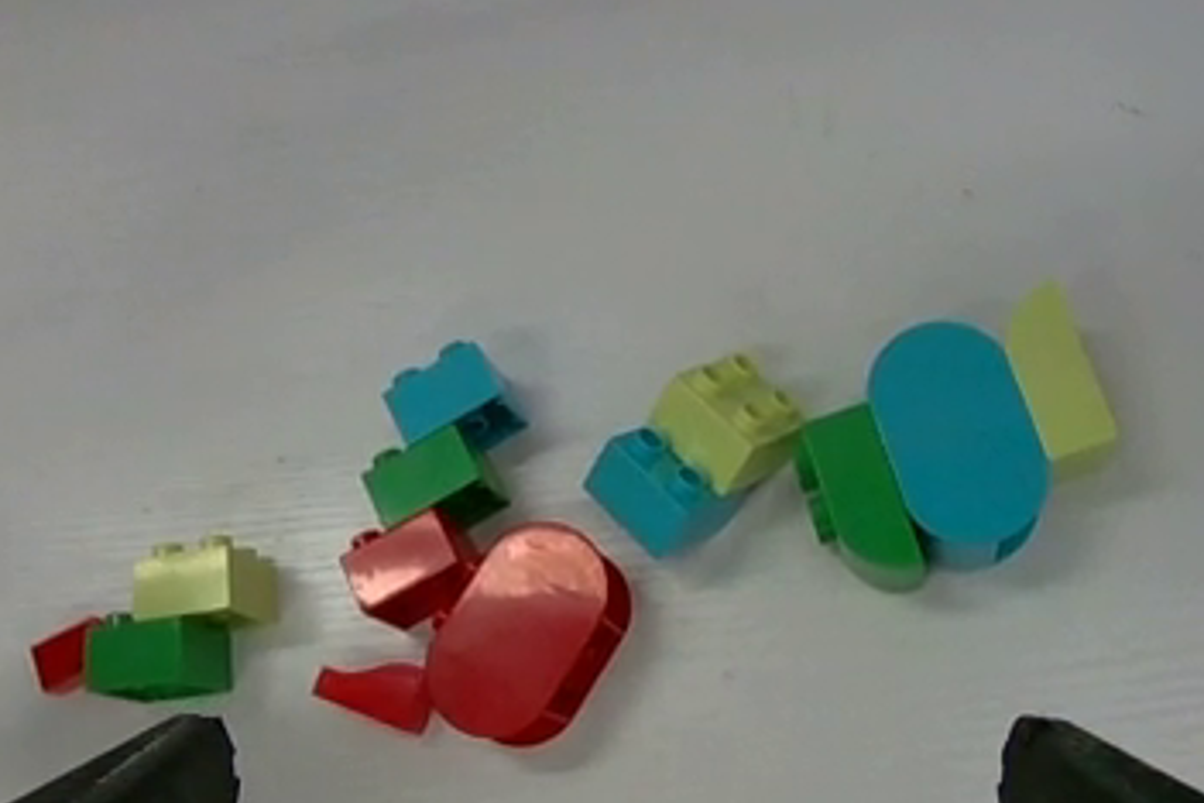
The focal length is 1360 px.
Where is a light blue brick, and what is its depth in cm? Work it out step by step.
Pixel: (646, 492)
Edge pixels: (602, 455), (709, 535)
Size in pixels = √((709 - 602)² + (535 - 455)²) = 134 px
Physical size ≈ 3.8 cm
Depth = focal length · physical size / size in pixels = 1360 · 3.8 / 134 = 38.6 cm
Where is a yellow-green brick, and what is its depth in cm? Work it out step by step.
Pixel: (725, 423)
Edge pixels: (682, 375), (774, 467)
Size in pixels = √((774 - 682)² + (467 - 375)²) = 130 px
Physical size ≈ 3.6 cm
Depth = focal length · physical size / size in pixels = 1360 · 3.6 / 130 = 37.7 cm
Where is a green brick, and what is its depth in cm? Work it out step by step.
Pixel: (433, 475)
Edge pixels: (374, 509), (489, 464)
Size in pixels = √((489 - 374)² + (509 - 464)²) = 123 px
Physical size ≈ 3.5 cm
Depth = focal length · physical size / size in pixels = 1360 · 3.5 / 123 = 38.7 cm
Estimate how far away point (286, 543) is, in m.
0.42
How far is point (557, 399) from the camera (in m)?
0.41
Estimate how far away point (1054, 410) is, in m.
0.35
